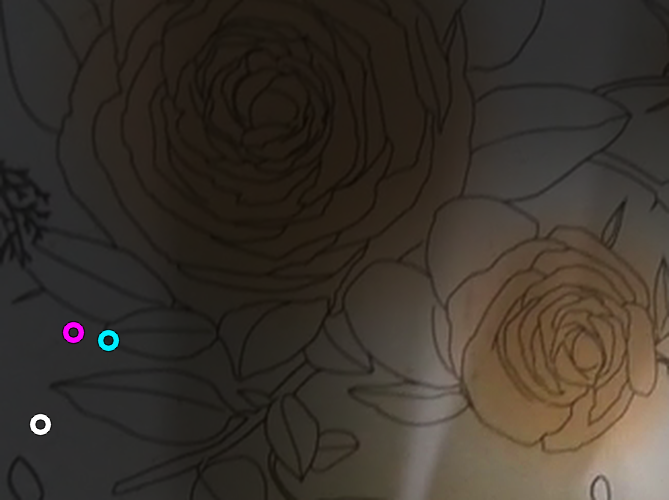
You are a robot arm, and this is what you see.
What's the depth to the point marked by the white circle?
Its depth is about 8.6cm.

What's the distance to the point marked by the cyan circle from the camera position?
Looks like 8.6cm.

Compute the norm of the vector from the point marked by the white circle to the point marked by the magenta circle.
roughly 1.0cm

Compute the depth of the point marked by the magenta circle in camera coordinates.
Depth: 8.6cm.

